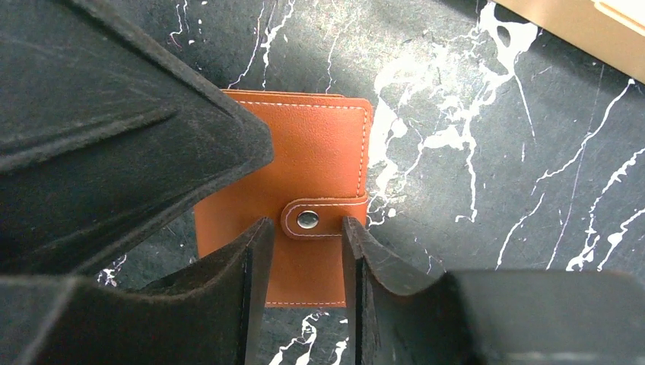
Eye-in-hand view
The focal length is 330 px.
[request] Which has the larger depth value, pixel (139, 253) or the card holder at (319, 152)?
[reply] Pixel (139, 253)
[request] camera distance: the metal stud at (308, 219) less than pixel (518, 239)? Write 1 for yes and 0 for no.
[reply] 1
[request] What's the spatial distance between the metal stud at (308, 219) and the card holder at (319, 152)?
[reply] Approx. 3.0 centimetres
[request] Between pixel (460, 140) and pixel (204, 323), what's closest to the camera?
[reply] Pixel (204, 323)
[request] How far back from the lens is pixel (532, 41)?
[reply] Approx. 14.4 centimetres
